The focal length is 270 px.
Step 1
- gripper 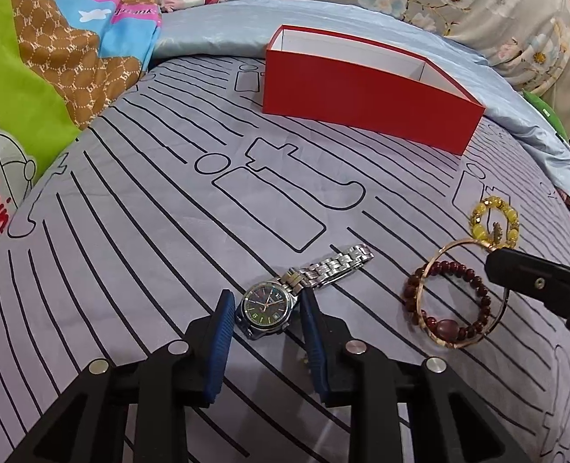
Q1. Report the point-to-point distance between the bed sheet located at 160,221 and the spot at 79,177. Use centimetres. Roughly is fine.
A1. Approximately 9 cm.

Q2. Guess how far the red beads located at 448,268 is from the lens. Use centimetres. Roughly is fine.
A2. Approximately 15 cm.

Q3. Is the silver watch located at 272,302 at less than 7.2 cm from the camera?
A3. No.

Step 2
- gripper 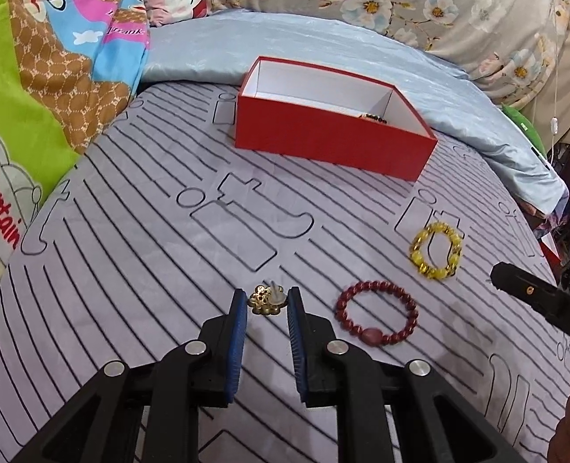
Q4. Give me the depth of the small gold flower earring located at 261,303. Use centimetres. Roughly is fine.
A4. Approximately 13 cm.

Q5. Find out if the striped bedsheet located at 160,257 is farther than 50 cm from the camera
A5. No.

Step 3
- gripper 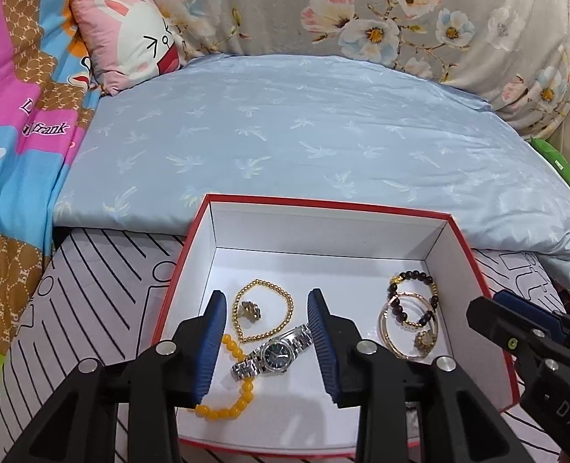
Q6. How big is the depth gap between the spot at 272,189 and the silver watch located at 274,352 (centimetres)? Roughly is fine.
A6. Approximately 10 cm.

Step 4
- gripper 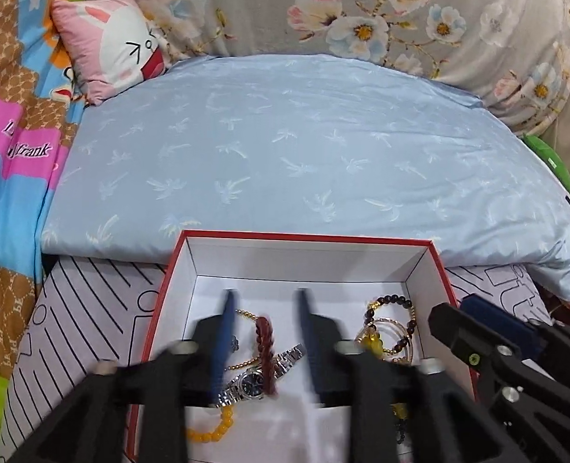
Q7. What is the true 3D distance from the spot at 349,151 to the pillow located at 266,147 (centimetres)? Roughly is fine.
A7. Approximately 13 cm.

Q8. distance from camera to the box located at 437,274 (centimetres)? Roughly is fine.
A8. Approximately 21 cm.

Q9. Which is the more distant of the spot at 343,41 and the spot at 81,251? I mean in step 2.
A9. The spot at 343,41.

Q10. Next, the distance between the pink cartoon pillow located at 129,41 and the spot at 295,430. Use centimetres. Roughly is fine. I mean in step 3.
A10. Approximately 84 cm.

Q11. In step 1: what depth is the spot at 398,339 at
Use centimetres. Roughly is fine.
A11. Approximately 13 cm.

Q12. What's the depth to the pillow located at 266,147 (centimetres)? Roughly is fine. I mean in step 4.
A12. Approximately 38 cm.

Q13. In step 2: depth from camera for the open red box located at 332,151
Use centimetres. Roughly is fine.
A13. Approximately 29 cm.

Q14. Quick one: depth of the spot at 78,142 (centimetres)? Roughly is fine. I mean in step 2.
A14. Approximately 30 cm.

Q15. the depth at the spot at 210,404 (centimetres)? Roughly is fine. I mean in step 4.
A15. Approximately 7 cm.

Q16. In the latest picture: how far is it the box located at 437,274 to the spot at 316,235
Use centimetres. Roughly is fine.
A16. Approximately 12 cm.

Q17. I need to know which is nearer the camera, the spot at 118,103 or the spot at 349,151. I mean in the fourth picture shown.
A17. The spot at 349,151.

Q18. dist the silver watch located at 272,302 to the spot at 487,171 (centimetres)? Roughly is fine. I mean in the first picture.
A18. Approximately 29 cm.

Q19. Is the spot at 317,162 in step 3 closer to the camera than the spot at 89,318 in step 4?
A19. No.

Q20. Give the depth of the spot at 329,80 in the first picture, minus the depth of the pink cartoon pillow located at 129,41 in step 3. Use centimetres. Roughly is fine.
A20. -29 cm.

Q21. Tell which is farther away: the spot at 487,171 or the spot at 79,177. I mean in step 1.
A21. The spot at 487,171.

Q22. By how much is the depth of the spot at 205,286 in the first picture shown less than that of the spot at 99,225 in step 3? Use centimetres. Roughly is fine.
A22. 11 cm.

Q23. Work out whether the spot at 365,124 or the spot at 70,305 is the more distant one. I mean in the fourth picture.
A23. The spot at 365,124.

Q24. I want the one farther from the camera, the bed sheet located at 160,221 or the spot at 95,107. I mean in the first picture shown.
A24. The spot at 95,107.

